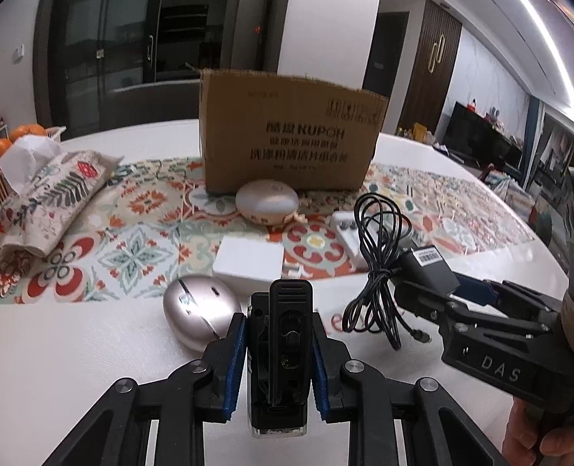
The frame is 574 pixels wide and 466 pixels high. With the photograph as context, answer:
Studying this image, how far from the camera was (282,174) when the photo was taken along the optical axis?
1.045ft

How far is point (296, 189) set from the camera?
0.344 m

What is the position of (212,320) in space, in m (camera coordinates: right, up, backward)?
(-0.046, -0.054, -0.144)

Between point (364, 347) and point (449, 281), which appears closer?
point (449, 281)

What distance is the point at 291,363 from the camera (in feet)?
0.272

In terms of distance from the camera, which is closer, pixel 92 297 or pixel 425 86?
pixel 92 297

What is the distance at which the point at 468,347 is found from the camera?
0.258 ft

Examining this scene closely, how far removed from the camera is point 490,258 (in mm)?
312

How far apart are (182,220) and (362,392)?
0.821 feet

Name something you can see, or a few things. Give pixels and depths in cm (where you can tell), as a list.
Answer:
- white cube [248, 262]: 19.4 cm
- silver egg-shaped case [197, 310]: 14.5 cm
- open cardboard box [287, 140]: 28.7 cm
- table [75, 367]: 11.2 cm
- patterned runner [136, 233]: 23.0 cm
- fabric tissue pouch [47, 197]

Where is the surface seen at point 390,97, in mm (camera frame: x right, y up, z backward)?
(1287, 1703, -2574)

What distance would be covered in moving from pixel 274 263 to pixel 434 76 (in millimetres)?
3279

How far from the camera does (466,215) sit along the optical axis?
0.419 m

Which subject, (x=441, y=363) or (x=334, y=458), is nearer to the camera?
(x=334, y=458)

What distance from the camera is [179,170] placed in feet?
1.153

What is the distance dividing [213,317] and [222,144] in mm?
199

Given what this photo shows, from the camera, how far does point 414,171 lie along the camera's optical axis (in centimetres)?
54.7

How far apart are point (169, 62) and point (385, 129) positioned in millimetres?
2898
